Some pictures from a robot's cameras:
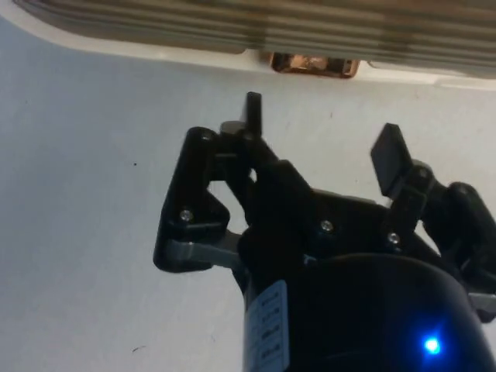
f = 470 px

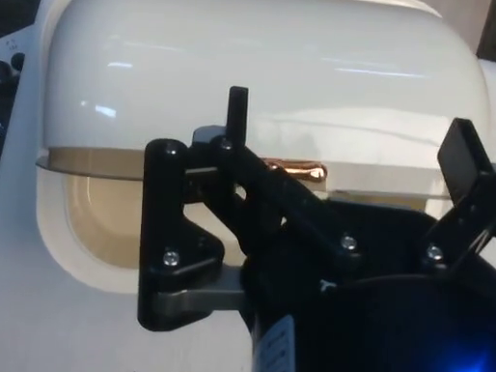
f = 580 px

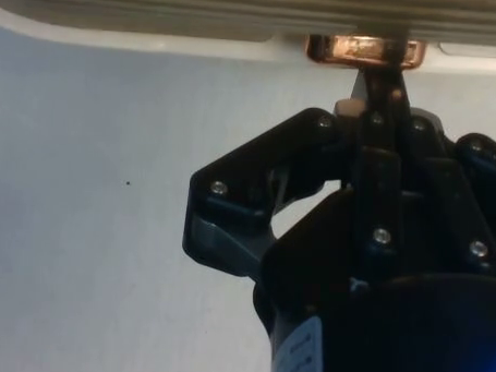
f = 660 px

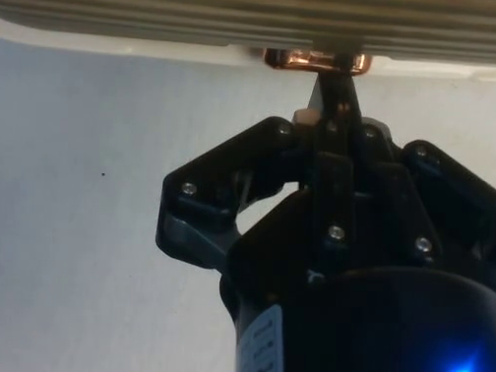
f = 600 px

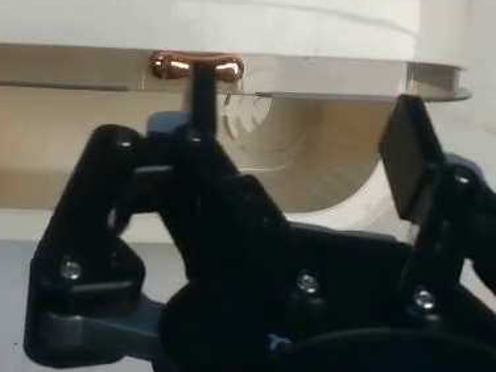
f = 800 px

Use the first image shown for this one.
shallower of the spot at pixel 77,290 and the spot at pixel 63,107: spot at pixel 63,107
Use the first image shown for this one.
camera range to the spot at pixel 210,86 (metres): 0.383
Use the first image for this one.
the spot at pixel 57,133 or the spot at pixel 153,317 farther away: spot at pixel 153,317
